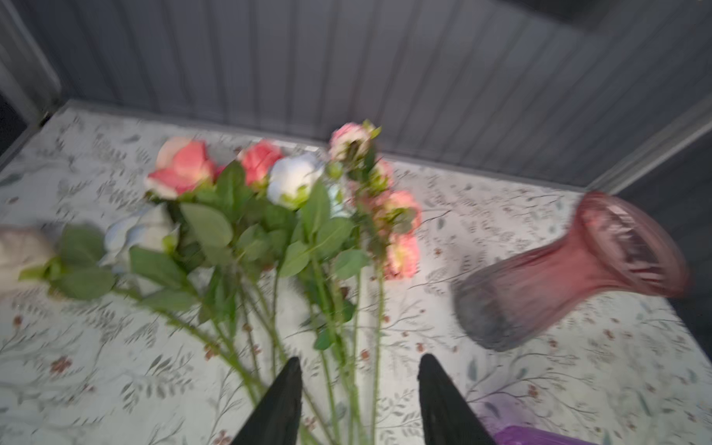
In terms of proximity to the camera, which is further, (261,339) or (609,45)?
(609,45)

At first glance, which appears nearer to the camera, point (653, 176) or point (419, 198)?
point (419, 198)

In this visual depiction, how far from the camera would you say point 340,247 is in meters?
0.322

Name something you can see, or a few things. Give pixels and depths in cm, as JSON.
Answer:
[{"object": "loose flowers", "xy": [245, 229], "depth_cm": 32.4}]

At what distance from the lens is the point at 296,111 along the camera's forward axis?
0.493 meters

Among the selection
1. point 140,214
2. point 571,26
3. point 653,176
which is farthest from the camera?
point 653,176

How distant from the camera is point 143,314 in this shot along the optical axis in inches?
11.65

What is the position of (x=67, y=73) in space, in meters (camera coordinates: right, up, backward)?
(-0.457, 0.221, -0.422)

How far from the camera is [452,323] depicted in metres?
0.379

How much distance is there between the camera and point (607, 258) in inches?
8.26

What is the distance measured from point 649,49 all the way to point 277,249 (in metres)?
0.679

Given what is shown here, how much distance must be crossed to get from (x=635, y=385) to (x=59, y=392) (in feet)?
2.380

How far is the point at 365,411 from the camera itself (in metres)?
0.295

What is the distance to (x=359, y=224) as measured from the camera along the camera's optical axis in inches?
14.88

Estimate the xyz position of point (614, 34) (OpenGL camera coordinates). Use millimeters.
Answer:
(418, 284, -412)

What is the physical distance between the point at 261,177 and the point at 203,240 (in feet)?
0.334

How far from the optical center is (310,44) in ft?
1.330

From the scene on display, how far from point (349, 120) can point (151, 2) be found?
321 millimetres
